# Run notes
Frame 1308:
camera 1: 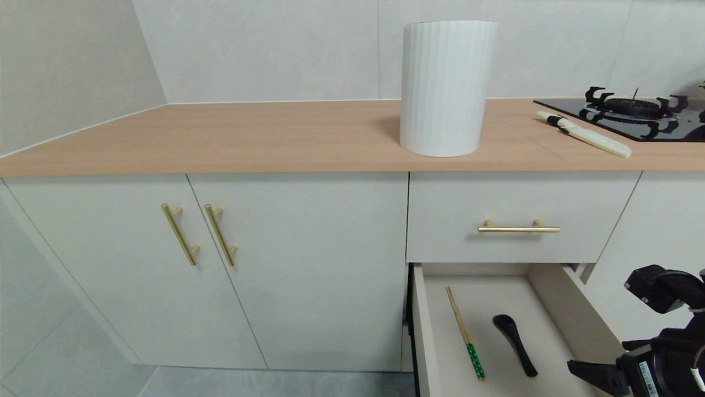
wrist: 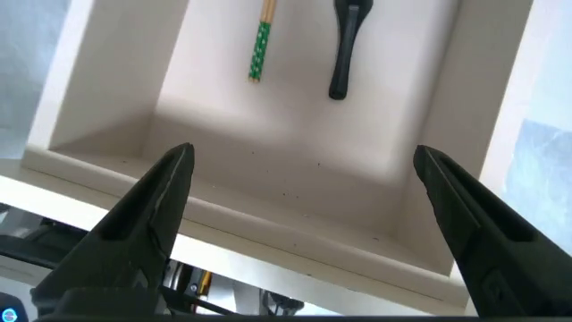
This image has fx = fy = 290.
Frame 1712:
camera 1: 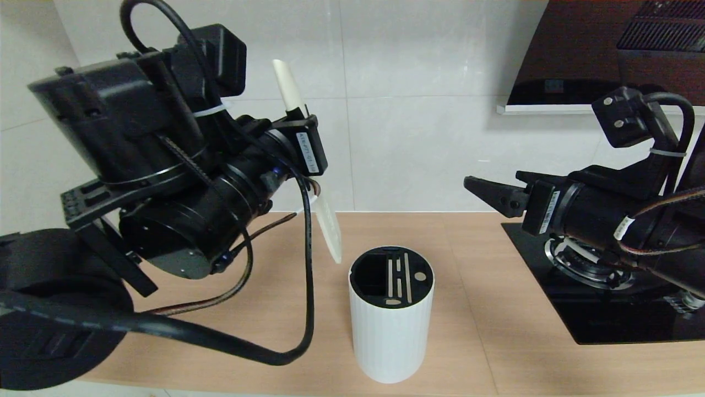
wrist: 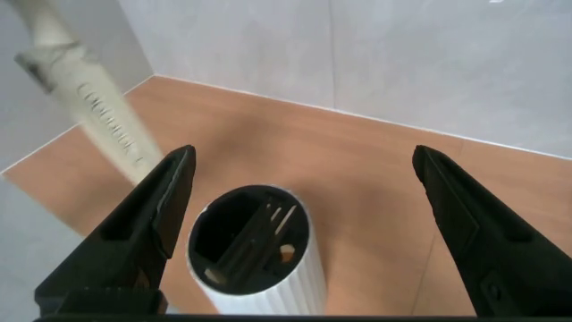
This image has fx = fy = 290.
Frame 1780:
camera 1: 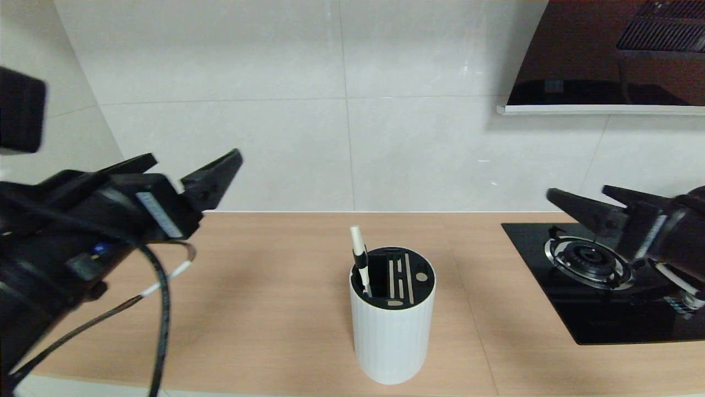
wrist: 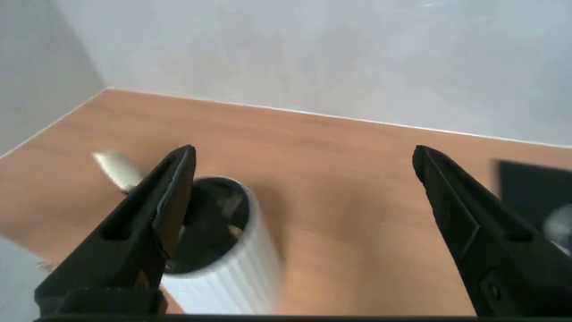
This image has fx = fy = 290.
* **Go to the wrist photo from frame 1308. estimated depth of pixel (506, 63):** 228mm
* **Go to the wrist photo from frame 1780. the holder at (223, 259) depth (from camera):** 331mm
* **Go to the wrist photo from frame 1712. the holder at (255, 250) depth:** 321mm
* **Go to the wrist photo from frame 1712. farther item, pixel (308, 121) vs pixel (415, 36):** pixel (308, 121)
